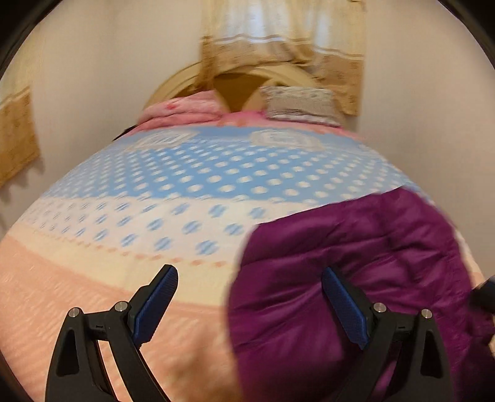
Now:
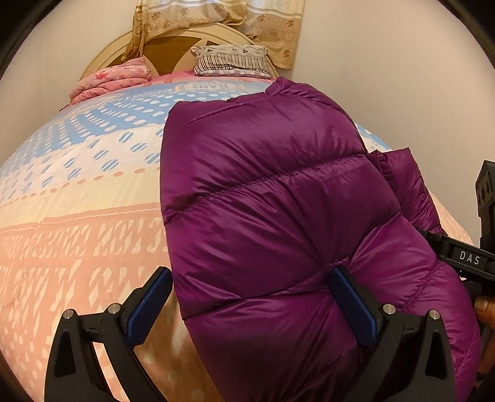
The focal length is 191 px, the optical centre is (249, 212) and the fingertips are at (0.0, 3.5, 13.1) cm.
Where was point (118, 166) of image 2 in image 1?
[216, 252]
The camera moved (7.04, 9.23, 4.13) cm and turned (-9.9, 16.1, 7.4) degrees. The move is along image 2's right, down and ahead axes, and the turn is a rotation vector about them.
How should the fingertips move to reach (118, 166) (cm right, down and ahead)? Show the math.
In image 1: (216, 252)
Lens distortion: too large to triangulate
Estimated depth ≈ 22.4 cm
Right of the camera ≈ -19.2 cm
Down from the camera ≈ -6.8 cm
Offset = (right, down, depth) - fingertips = (-19.2, -6.8, 22.4) - (0.0, 3.5, 13.1) = (-19.2, -10.3, 9.3) cm
Would the fingertips close on that exact spot? no
